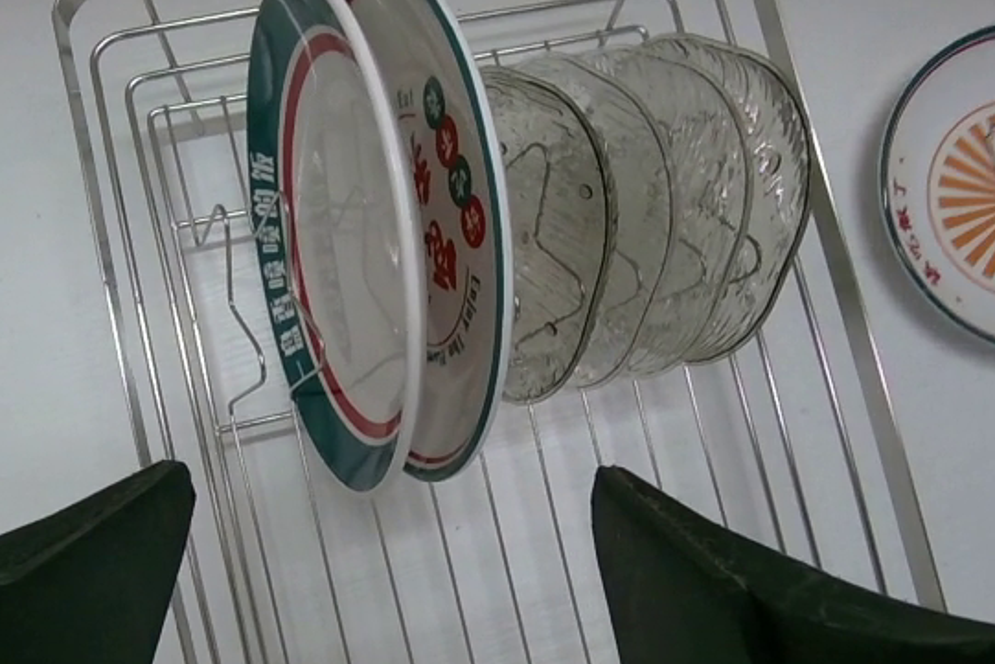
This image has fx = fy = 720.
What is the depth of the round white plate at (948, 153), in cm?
41.9
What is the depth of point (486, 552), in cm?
39.3
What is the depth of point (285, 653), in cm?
37.8
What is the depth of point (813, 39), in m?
0.438
